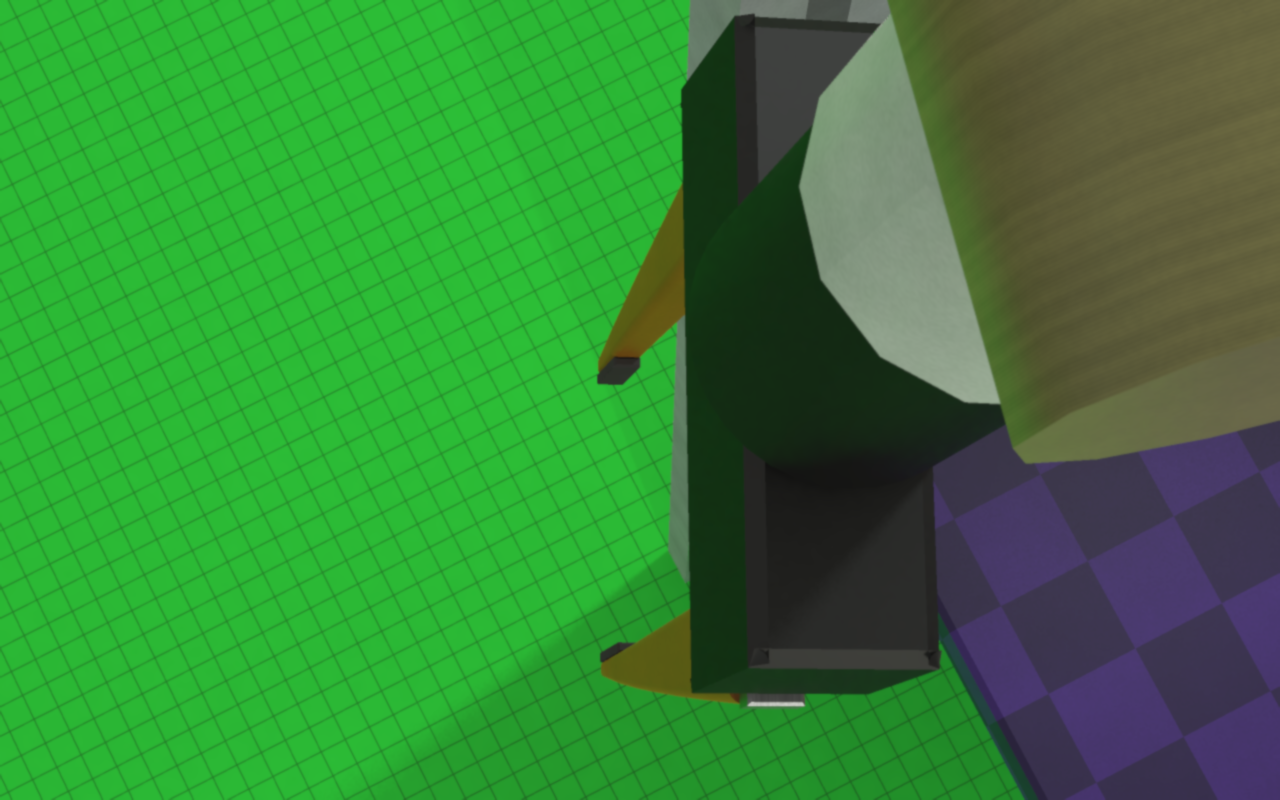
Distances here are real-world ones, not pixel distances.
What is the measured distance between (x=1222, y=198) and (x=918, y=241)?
67mm

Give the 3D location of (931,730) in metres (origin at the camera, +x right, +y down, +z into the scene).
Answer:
(0.156, 0.176, 1.539)

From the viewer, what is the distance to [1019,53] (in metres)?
0.26

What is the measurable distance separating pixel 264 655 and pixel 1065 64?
133.0 centimetres

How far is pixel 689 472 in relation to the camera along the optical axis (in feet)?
1.45

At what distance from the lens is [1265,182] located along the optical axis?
241 millimetres

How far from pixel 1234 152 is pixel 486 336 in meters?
1.34

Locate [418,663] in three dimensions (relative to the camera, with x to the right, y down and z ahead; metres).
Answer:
(-0.119, 0.141, 1.547)

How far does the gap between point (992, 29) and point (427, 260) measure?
1338 millimetres

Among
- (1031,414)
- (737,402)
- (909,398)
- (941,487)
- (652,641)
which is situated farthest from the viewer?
(941,487)

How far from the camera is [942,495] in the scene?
783 millimetres

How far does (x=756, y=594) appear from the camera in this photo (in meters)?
0.40

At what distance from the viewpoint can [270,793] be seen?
1.53 meters

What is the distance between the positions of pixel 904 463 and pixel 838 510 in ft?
0.08

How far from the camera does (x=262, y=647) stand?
1549 millimetres

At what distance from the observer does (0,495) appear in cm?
156.4

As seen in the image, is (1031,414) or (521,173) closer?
(1031,414)

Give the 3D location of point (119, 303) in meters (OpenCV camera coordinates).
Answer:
(-0.286, -0.053, 1.582)

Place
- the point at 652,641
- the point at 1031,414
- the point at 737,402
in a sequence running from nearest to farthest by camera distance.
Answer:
the point at 1031,414, the point at 737,402, the point at 652,641

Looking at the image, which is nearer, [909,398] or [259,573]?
[909,398]

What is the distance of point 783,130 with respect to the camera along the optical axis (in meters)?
0.42

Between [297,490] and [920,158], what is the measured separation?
50.68 inches
